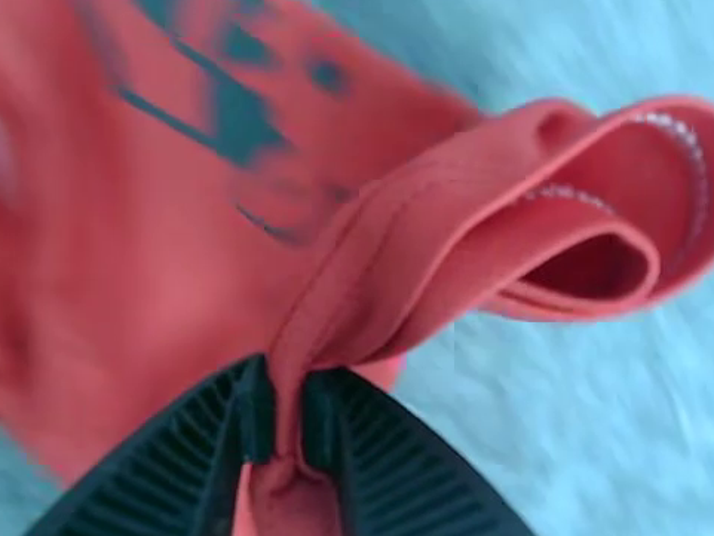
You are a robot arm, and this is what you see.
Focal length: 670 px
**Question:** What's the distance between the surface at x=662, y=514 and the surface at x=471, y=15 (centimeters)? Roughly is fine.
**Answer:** 16 centimeters

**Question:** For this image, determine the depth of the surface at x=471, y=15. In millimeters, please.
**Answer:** 202 millimeters

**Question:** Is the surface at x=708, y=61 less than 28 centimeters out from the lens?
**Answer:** yes

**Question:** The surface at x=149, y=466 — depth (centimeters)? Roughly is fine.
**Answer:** 9 centimeters

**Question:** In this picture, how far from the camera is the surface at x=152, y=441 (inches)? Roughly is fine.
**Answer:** 4 inches

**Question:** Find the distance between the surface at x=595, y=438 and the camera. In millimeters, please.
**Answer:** 201 millimeters

